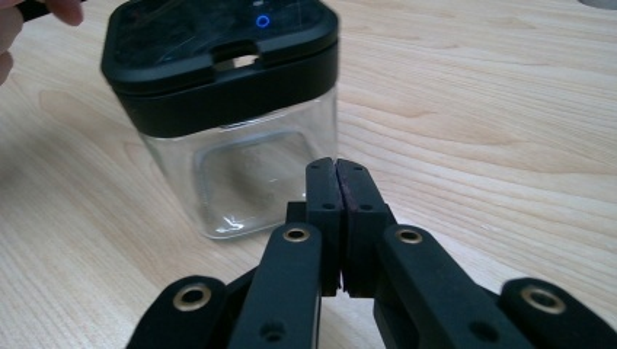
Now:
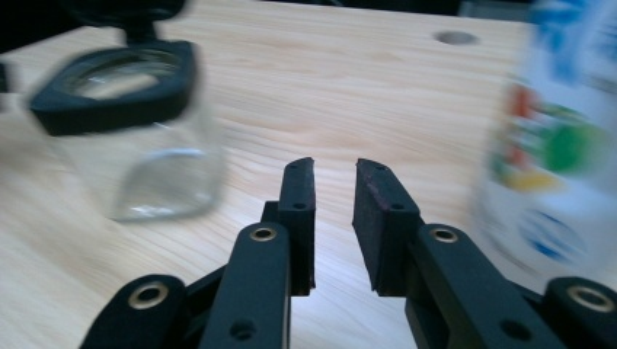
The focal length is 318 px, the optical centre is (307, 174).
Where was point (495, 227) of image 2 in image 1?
out of view
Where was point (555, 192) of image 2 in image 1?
out of view
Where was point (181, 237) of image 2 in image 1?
hidden
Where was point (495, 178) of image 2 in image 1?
out of view
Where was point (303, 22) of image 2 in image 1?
out of view
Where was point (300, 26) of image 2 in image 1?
out of view
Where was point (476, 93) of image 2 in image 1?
out of view
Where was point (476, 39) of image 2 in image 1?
out of view
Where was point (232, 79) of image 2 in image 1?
hidden
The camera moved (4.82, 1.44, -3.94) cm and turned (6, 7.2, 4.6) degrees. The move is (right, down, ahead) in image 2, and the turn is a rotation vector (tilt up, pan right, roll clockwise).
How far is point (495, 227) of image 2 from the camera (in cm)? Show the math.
In image 1: out of view, so can't triangulate
Estimated depth ≈ 14.0 cm
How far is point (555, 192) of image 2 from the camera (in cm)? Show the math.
In image 1: out of view, so can't triangulate
Estimated depth ≈ 11.3 cm
